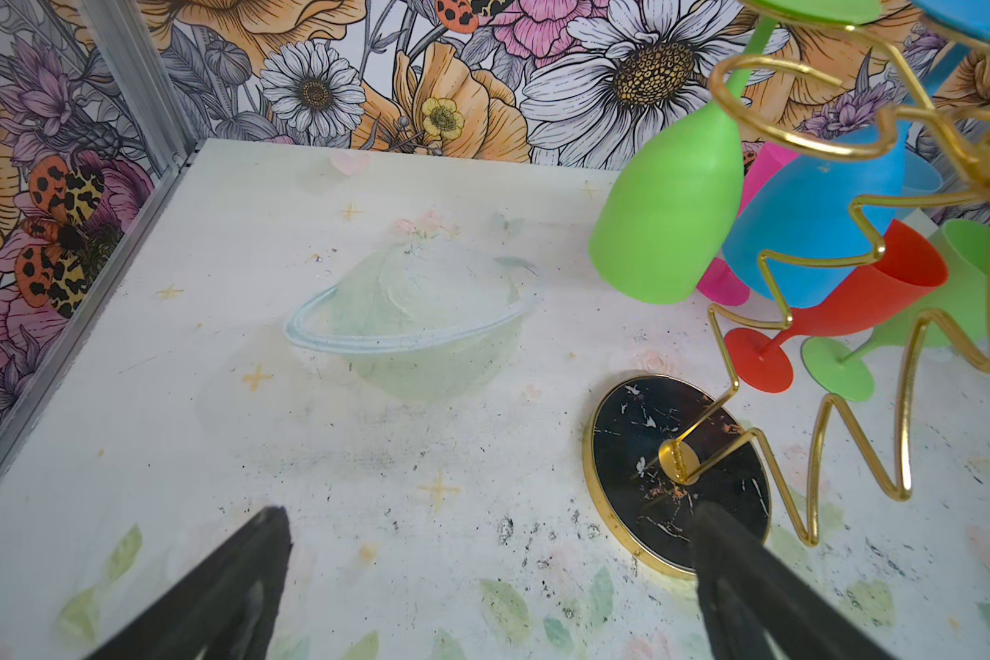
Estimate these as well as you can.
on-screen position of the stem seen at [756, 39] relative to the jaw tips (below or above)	above
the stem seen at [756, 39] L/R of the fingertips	right
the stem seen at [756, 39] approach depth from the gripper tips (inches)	6.6
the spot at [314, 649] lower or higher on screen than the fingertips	lower
